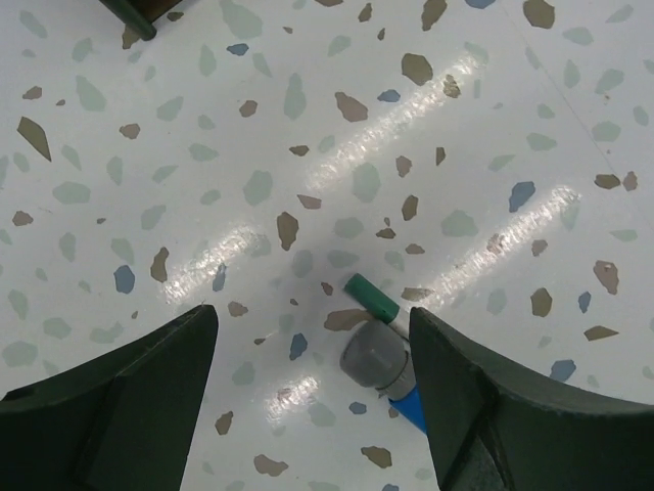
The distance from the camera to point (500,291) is 0.220 m.
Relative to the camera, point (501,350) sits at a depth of 0.223 m.
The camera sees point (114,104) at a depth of 0.214 m.
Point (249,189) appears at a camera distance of 0.217 m.
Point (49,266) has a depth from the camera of 0.221 m.
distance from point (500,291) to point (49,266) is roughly 0.252 m
